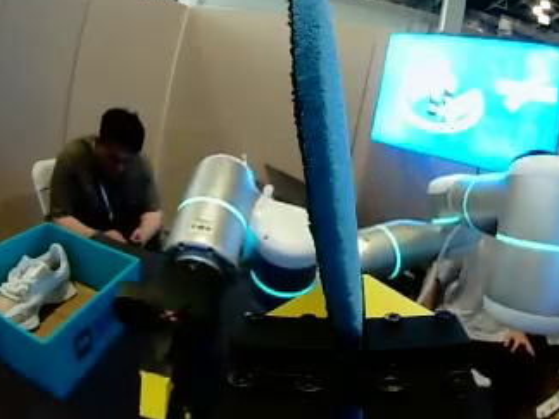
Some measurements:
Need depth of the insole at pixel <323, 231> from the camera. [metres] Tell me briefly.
I'd say 0.07 m.
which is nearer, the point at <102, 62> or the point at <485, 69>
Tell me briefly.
It looks like the point at <485, 69> is nearer.
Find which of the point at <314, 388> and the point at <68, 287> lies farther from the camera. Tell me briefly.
The point at <68, 287> is further away.
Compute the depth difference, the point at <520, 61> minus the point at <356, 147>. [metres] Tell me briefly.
I'd say -0.98 m.
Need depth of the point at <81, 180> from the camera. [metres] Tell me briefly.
1.44 m.
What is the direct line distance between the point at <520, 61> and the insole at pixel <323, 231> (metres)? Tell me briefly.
Best guess: 1.75 m.
